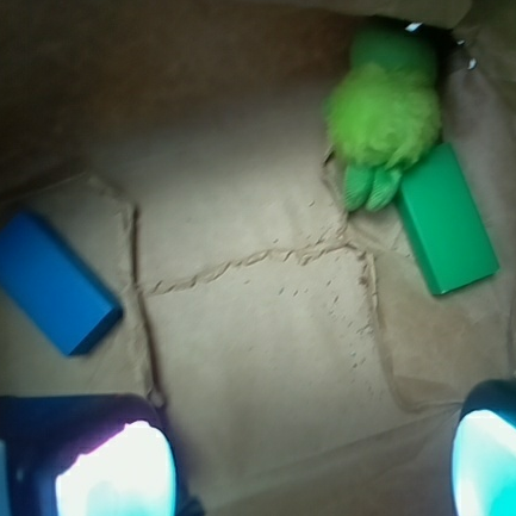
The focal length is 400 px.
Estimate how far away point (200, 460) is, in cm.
16.7
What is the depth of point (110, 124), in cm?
18.3
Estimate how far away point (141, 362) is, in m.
0.173
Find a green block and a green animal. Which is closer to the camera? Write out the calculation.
Green block: pixel (449, 238), depth ≈ 16.9 cm
Green animal: pixel (383, 111), depth ≈ 14.3 cm
Comparison: 14.3 < 16.9
Closer: green animal
